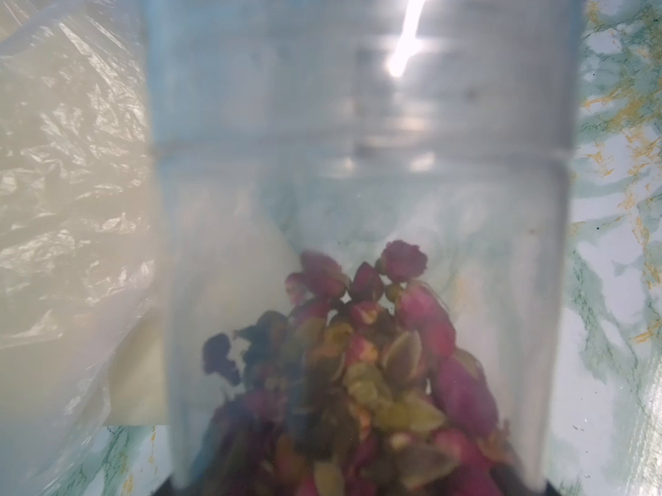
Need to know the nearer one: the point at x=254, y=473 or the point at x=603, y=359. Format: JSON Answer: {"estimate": "point at x=254, y=473"}
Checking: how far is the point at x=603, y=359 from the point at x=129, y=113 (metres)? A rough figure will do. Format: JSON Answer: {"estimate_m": 0.33}
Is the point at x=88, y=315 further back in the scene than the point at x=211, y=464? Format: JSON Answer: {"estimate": true}
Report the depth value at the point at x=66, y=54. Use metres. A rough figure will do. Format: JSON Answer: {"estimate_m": 0.12}
